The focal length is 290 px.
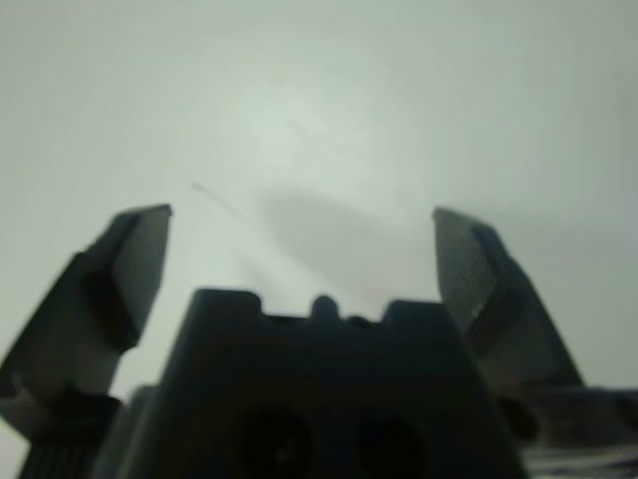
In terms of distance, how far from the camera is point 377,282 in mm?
147

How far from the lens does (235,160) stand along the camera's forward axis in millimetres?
172

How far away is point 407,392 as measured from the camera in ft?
0.12

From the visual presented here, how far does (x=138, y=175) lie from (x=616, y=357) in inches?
10.13

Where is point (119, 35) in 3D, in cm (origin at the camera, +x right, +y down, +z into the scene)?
(-12.3, -13.9, 19.6)

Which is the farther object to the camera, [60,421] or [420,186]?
[420,186]

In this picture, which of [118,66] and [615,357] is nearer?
[615,357]

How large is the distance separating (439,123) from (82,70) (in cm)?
24.0

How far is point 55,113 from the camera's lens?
0.21m

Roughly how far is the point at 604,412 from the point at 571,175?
11.8cm

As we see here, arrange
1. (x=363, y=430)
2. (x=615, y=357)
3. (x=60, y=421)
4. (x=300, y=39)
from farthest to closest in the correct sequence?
1. (x=300, y=39)
2. (x=615, y=357)
3. (x=60, y=421)
4. (x=363, y=430)

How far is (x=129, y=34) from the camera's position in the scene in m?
0.19

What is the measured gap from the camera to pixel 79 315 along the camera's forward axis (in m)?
0.07

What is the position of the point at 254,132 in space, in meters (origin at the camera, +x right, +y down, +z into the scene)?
(-0.027, -0.062, 0.168)

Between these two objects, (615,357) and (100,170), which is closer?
(615,357)

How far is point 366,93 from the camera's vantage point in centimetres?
14.7

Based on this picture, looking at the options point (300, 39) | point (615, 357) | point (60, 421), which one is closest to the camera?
point (60, 421)

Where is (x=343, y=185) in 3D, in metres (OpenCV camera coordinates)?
(0.022, -0.029, 0.152)

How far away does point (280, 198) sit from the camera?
6.43 inches

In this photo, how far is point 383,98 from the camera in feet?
0.47

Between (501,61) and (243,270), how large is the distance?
16.1 centimetres

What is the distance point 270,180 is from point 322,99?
50mm

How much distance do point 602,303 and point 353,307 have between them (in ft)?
0.32
